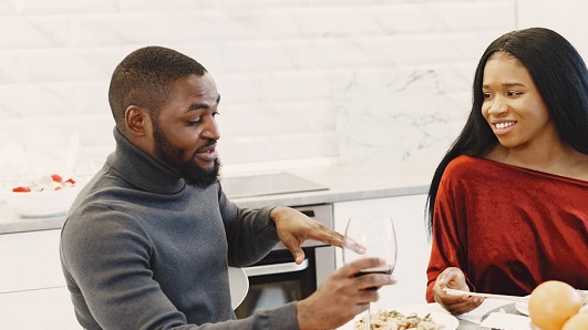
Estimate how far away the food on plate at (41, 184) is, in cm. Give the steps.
Endpoints: (12, 188), (76, 184)
Actual size ≈ 20.6 cm
Size in the image = √((76 − 12)² + (188 − 184)²) = 64 px
Focal length ≈ 960 px
Depth = focal length × actual size ÷ size in the image = 960 × 20.6 ÷ 64 = 309.0 cm
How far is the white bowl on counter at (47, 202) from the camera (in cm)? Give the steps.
Endpoints: (6, 202), (76, 196)
Actual size ≈ 21.9 cm
Size in the image = √((76 − 6)² + (202 − 196)²) = 70 px
Depth = focal length × actual size ÷ size in the image = 960 × 21.9 ÷ 70 = 300.3 cm
